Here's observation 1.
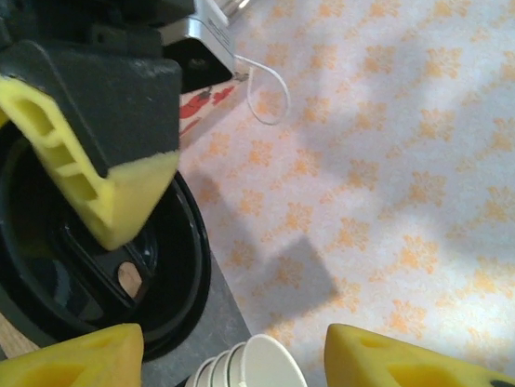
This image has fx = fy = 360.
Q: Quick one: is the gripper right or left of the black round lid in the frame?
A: right
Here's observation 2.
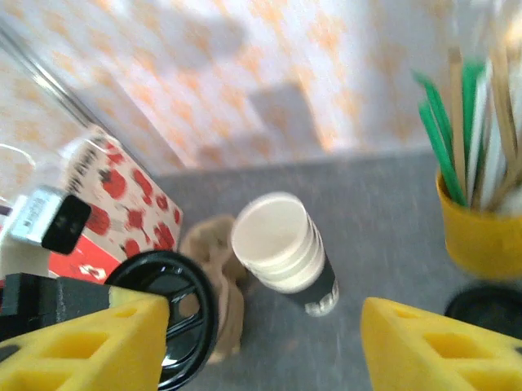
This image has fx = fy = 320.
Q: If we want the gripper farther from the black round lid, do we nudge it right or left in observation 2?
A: right
